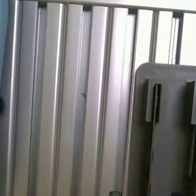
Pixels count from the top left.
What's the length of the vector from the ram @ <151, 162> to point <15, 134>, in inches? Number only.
4.9
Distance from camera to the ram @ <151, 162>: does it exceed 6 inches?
Yes
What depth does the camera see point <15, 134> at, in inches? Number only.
9.9
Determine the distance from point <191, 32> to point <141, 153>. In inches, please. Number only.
4.6
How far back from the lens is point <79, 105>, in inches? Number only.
9.8
